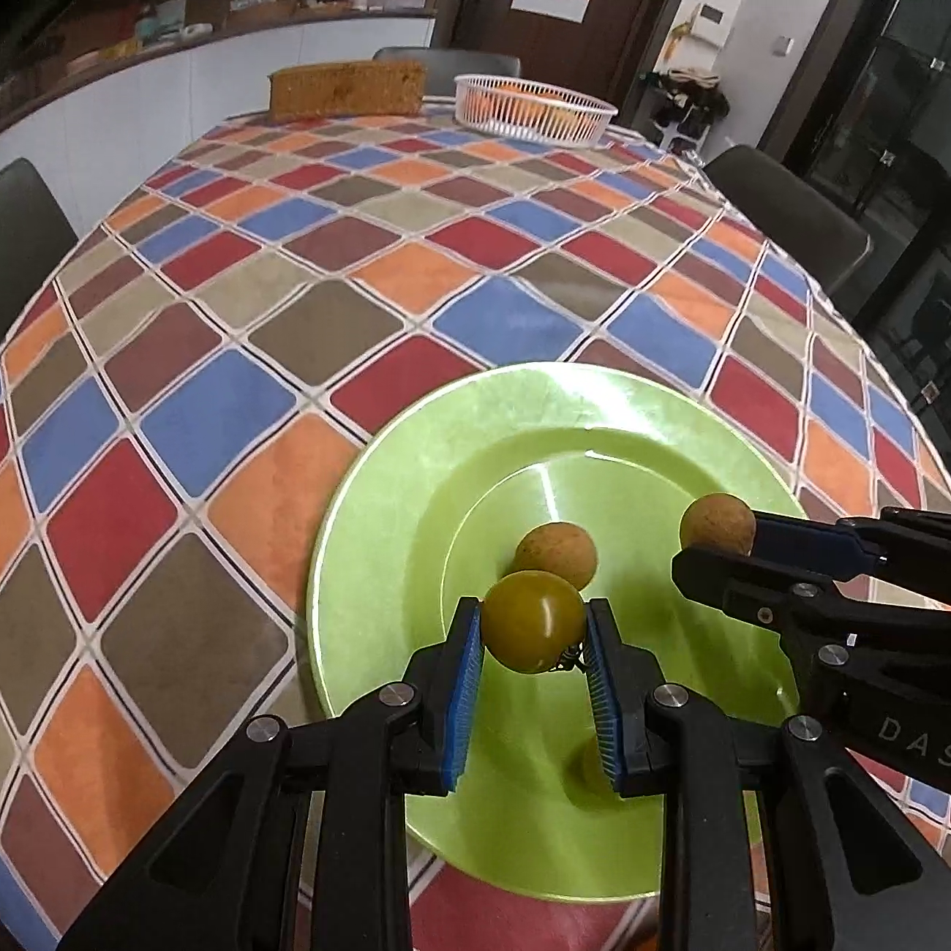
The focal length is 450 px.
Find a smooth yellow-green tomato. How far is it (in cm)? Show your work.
Pixel: (531, 615)
Edge pixels: (492, 655), (569, 582)
Size in the image = √((569 - 492)² + (655 - 582)²) = 106 px
True size ≈ 2.7 cm
Depth = focal length · true size / size in the image = 450 · 2.7 / 106 = 11.5 cm
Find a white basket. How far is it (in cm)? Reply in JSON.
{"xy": [543, 113], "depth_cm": 47.9}
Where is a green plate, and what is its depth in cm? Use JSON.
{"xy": [507, 450], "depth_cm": 18.4}
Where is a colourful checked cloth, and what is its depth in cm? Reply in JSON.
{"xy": [165, 424], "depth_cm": 16.2}
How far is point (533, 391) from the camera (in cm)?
19.6
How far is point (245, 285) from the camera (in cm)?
22.0
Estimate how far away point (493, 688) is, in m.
0.139
